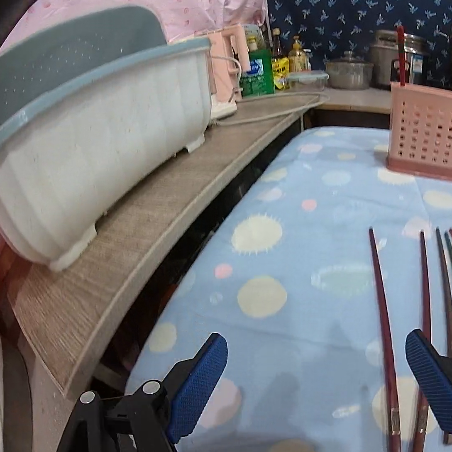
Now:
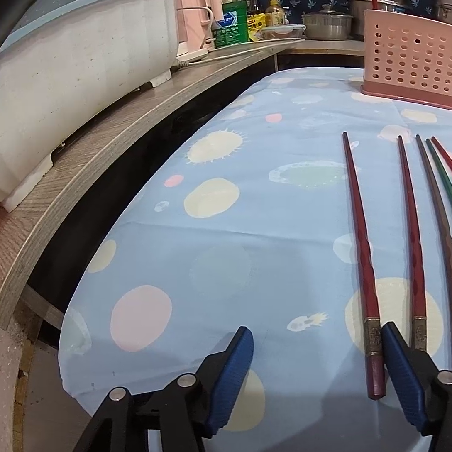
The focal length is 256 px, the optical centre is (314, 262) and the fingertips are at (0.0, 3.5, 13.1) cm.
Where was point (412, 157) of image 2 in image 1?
[431, 257]
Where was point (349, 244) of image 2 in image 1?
[377, 350]
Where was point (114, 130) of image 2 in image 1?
[162, 215]
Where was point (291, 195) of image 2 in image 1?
[331, 301]
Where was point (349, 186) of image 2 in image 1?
[377, 292]
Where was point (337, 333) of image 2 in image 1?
[367, 419]
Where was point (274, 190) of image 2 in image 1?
[316, 295]
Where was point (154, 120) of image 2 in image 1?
[200, 208]
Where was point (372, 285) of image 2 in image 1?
[394, 383]
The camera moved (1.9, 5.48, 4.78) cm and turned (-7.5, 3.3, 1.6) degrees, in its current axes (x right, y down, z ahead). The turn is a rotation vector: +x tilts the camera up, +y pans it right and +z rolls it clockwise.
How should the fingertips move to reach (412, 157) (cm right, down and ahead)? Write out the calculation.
Same point in image 1: (431, 257)
Lens distortion: too large to triangulate
Depth by eye ~ 21.2 cm
Right of the camera ~ 9.1 cm
Down from the camera ~ -9.7 cm
From the fingertips = (right, down, depth) - fingertips = (9.1, -9.7, 21.2) - (0.0, 3.5, 13.1) = (9.1, -13.2, 8.1) cm
Would the fingertips close on that exact spot? no
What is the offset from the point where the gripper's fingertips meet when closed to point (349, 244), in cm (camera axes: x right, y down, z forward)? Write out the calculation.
Same point in image 1: (377, 350)
Lens distortion: too large to triangulate
Depth by eye ~ 15.5 cm
Right of the camera = (x - centre x) * depth / focal length = (349 - 314) * 15.5 / 256 = 2.1 cm
Down from the camera = (y - centre y) * depth / focal length = (244 - 262) * 15.5 / 256 = -1.1 cm
From the fingertips = (right, down, depth) - fingertips = (2.1, -1.1, 15.5) - (0.0, 3.5, 13.1) = (2.1, -4.6, 2.4) cm
Would the fingertips close on that exact spot? no
